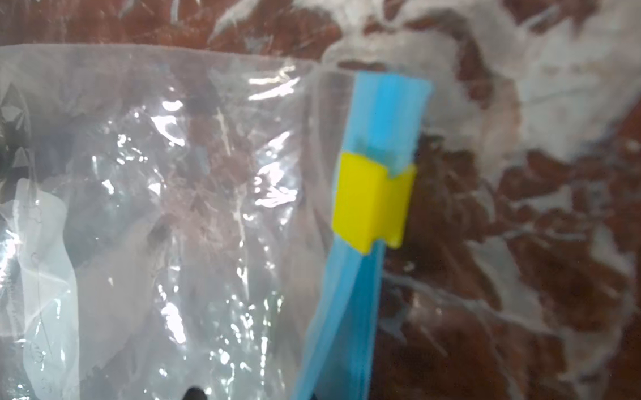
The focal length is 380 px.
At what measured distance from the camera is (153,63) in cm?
10.9

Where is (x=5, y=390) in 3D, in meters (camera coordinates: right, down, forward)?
(-0.229, 0.131, 0.244)

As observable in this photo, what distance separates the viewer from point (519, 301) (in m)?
0.077

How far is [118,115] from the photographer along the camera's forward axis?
122 mm

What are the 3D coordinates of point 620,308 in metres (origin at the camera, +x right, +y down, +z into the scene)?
(0.045, 0.016, 0.071)

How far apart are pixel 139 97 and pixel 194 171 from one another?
0.032 m

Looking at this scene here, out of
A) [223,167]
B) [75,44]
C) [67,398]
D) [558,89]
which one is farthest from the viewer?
[67,398]

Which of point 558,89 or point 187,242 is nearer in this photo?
point 558,89

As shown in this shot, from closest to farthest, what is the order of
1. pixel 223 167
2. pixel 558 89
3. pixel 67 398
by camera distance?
pixel 558 89 → pixel 223 167 → pixel 67 398

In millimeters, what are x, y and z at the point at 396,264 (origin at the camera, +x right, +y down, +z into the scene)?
(15, 13, 86)

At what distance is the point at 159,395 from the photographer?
0.142 m

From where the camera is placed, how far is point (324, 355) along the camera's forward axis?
3.67 inches

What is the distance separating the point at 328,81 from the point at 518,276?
50 mm

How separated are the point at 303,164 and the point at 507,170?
0.041 m

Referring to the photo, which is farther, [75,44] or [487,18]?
[75,44]

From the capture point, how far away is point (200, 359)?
12.5 centimetres

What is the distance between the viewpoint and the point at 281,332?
105 millimetres

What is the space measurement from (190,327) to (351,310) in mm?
64

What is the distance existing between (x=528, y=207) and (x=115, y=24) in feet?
0.404

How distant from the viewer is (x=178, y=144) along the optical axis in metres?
0.111

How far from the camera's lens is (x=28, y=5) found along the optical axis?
138mm

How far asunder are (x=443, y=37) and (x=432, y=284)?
44 millimetres

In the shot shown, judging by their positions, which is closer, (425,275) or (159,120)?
(425,275)
